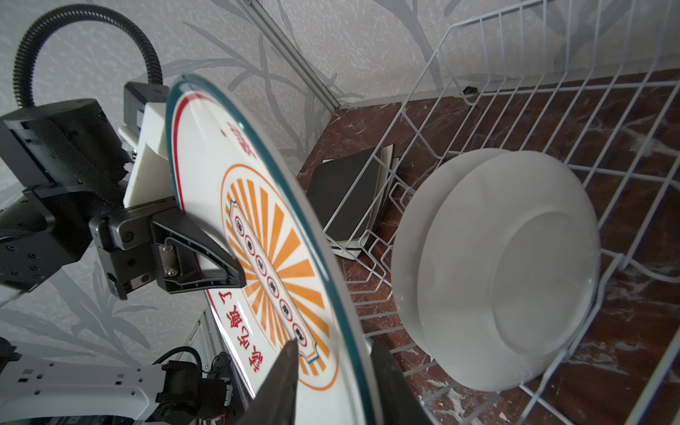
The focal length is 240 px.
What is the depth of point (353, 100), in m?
0.77
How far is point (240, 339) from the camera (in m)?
0.20
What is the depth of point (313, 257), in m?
0.06
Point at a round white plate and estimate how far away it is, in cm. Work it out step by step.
Location: (508, 272)
Edge pixels: (470, 387), (546, 155)
Span in the image = sqrt((546 - 470)^2 + (387 - 155)^2) = 244 px
Physical span: about 18.1 cm
Distance from the camera = focal length * physical span / span in the image = 240 * 18.1 / 244 = 17.8 cm
